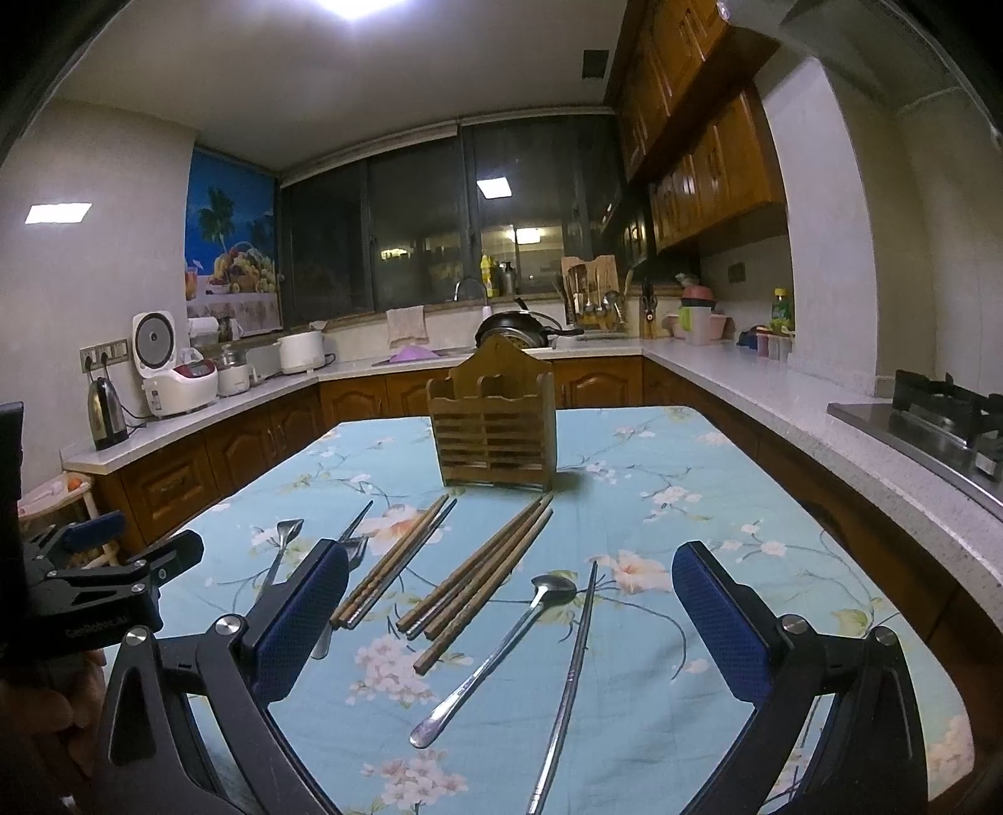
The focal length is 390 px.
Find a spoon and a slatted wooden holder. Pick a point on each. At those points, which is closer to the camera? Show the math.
Spoon: at (555, 590), depth ~ 28.4 cm
Slatted wooden holder: at (493, 414), depth ~ 44.9 cm
Depths: 28.4 < 44.9
Closer to the camera: spoon
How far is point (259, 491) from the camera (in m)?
0.506
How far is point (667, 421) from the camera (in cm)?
65.4
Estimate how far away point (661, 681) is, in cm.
18.3
